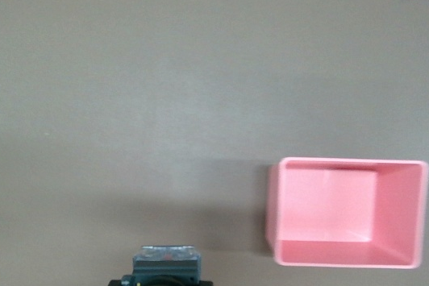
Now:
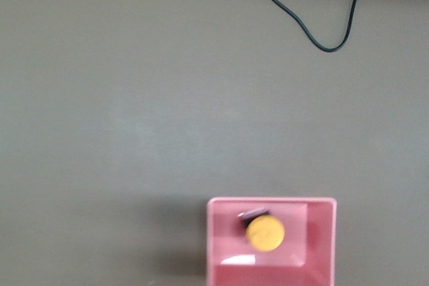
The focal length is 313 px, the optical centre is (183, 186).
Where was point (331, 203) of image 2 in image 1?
[419, 167]
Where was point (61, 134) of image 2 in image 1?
[97, 84]
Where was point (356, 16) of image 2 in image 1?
out of view
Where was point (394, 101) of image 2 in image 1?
out of view
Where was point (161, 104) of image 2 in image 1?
[216, 53]
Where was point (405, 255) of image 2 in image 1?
out of view
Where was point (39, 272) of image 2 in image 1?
[67, 247]
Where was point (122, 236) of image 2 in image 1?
[166, 206]
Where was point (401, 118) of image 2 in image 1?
out of view
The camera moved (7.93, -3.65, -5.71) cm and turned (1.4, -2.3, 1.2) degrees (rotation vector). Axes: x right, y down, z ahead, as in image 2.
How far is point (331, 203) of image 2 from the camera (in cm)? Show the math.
Same point in image 1: (419, 167)
Lens distortion: small
Without the rotation = (419, 167) rotated by (-1.4, 2.3, -1.2) degrees = (439, 169)
Parallax in x = 439 − 331 = 108 px
Pixels from centre = 439 − 183 = 256 px
Depth = (focal length × move right − pixels from centre × move ahead) / parallax = (313 × 7.93 − 256 × (-5.71)) / 108 = (2482.09 − (-1461.76)) / 108 = 3943.85 / 108 = 36.5 cm
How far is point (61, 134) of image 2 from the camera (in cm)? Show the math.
Same point in image 1: (97, 84)
Lens distortion: small
Without the rotation = (97, 84) rotated by (-1.4, 2.3, -1.2) degrees = (109, 95)
Parallax in x = 109 − 61 = 48 px
Pixels from centre = 109 − 183 = -74 px
Depth = (focal length × move right − pixels from centre × move ahead) / parallax = (313 × 7.93 − (-74) × (-5.71)) / 48 = (2482.09 − 422.54) / 48 = 2059.55 / 48 = 42.9 cm
